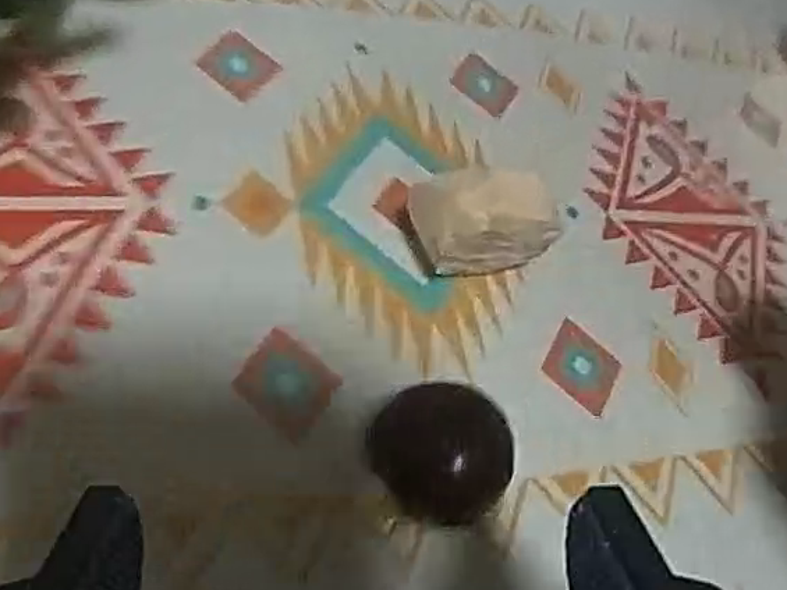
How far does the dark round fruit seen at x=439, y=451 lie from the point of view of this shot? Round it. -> 15 centimetres from the camera.
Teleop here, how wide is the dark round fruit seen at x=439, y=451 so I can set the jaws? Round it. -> Looks like 3 centimetres.
